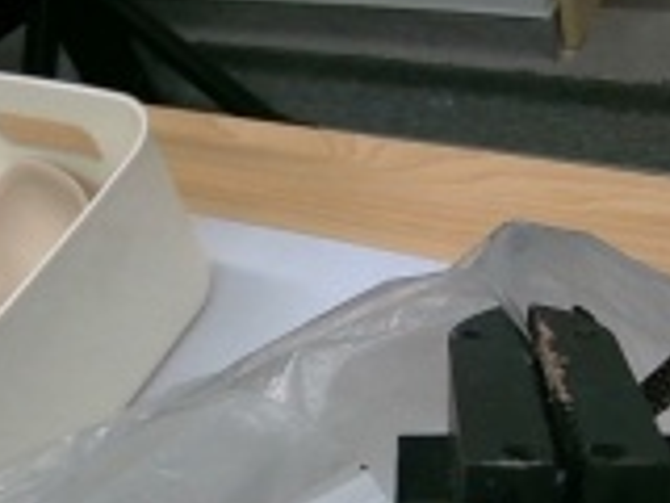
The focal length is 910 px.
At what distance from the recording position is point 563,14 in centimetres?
149.9

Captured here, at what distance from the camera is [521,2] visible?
59.65 inches

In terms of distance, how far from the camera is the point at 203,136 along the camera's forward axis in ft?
1.843

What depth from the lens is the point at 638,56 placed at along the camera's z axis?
1.483 meters

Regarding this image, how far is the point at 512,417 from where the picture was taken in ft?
0.273

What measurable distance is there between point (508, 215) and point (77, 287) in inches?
8.16

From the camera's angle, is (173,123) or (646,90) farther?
(646,90)

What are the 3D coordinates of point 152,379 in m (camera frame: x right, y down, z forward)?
(-0.077, 0.056, 0.403)

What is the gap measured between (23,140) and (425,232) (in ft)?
0.652

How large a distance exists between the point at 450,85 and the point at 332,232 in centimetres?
116.0

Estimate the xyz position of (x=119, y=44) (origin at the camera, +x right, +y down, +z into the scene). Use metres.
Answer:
(-0.337, -0.329, 1.517)

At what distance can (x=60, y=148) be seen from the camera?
0.447 meters

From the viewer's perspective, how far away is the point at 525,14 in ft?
5.011

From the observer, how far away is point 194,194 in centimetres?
52.3

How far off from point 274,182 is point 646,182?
201mm

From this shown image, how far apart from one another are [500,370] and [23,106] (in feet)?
1.279

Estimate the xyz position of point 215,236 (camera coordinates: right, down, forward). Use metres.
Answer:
(-0.057, -0.007, 0.458)

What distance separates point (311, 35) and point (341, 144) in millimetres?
1305

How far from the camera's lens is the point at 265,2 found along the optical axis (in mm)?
1776
